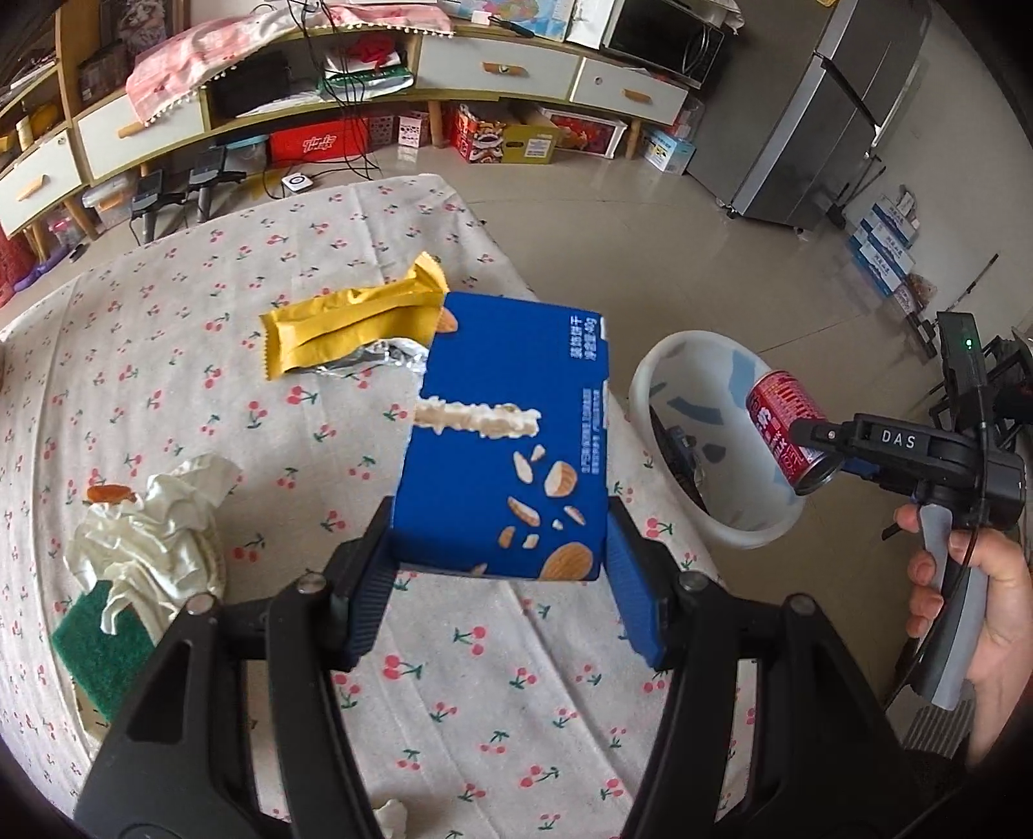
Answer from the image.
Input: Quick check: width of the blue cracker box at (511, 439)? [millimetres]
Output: ~56 millimetres.
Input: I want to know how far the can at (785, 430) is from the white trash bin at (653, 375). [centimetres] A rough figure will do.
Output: ~11 centimetres.
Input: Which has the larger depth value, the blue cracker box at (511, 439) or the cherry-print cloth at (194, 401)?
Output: The cherry-print cloth.
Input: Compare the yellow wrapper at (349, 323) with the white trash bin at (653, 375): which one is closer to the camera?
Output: The yellow wrapper.
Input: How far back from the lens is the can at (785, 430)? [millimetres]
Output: ~219 millimetres.
